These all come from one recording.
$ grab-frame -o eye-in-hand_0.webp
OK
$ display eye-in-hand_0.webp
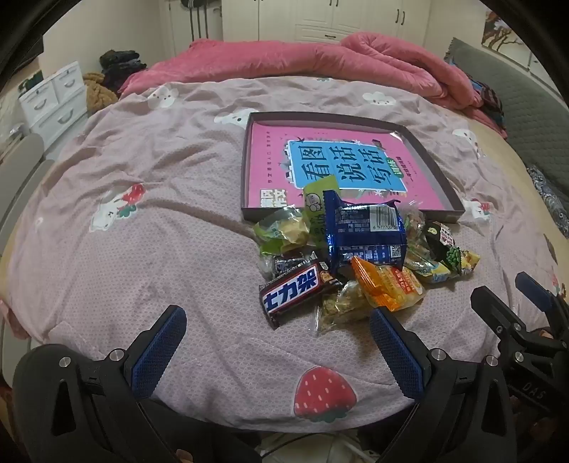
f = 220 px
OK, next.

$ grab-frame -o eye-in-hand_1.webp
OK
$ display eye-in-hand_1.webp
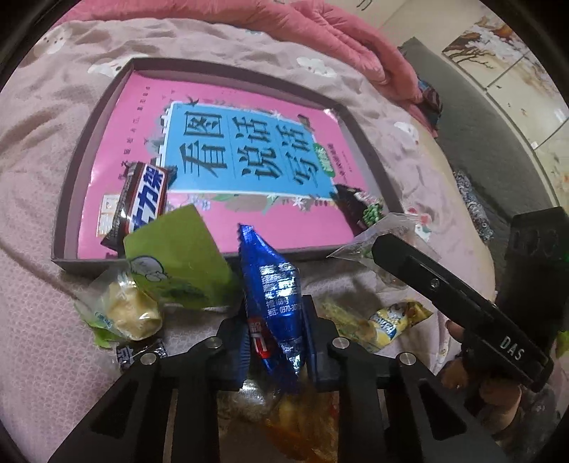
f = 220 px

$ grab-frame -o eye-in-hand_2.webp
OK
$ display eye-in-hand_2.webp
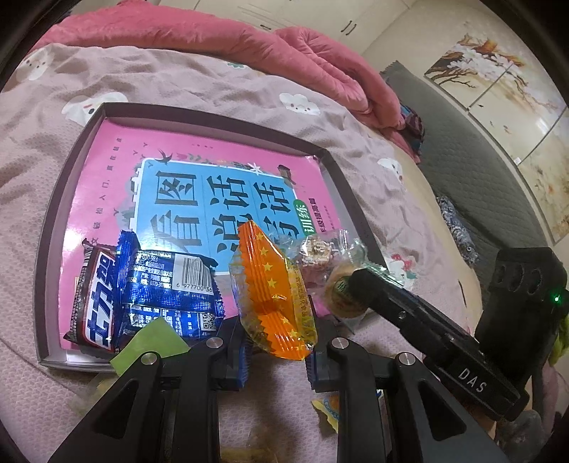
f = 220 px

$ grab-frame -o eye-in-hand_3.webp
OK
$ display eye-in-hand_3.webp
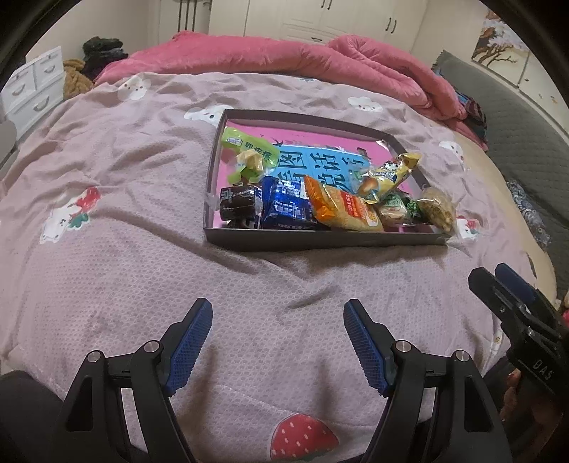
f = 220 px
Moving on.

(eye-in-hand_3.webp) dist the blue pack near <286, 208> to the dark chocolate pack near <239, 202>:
4 cm
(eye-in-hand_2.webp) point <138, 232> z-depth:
14 cm
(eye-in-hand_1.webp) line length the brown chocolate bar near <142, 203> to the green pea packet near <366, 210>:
18 cm
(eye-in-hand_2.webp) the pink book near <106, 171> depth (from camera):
14 cm
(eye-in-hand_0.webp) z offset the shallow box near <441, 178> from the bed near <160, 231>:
5 cm
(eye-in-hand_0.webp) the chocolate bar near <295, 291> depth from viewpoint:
18 cm
